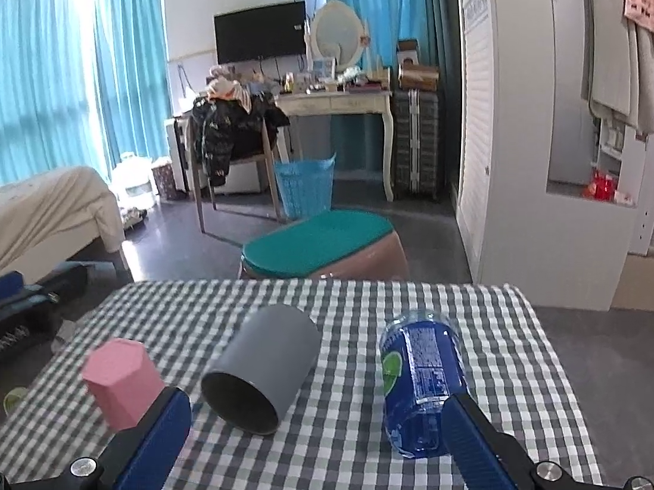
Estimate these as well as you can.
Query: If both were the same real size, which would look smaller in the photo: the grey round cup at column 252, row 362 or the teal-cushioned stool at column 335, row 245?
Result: the teal-cushioned stool
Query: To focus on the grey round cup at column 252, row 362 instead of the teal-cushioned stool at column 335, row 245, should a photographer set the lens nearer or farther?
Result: nearer
